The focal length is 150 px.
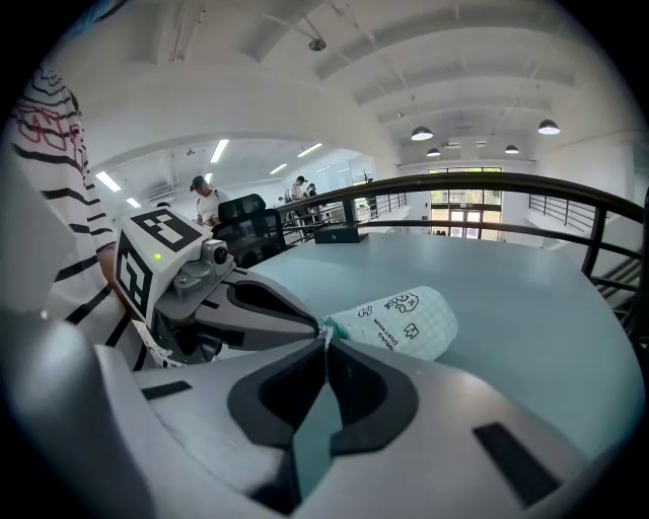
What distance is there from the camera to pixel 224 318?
100 millimetres

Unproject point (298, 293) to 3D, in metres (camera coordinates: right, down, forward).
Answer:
(-0.078, 0.085, 0.418)

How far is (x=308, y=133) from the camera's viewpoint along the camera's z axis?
259.8 cm

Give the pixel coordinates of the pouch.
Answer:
(401,318)

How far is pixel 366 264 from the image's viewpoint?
1.634ft

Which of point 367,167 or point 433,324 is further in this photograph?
point 367,167

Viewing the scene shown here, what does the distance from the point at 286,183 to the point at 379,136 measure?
3772 millimetres

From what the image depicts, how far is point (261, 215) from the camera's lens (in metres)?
1.176

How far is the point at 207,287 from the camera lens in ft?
0.372

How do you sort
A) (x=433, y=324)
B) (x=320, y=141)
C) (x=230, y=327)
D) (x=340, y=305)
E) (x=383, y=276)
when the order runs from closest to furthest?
(x=230, y=327) → (x=433, y=324) → (x=340, y=305) → (x=383, y=276) → (x=320, y=141)

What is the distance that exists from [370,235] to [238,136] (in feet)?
8.515

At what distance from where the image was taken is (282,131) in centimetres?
215.9

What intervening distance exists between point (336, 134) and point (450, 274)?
4.265m

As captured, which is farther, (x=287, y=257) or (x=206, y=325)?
(x=287, y=257)

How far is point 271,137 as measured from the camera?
2.152 m

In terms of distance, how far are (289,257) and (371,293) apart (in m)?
0.477

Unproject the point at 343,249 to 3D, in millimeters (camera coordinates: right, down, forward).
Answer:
(72, -57, 668)

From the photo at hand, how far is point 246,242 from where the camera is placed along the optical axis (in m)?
1.133
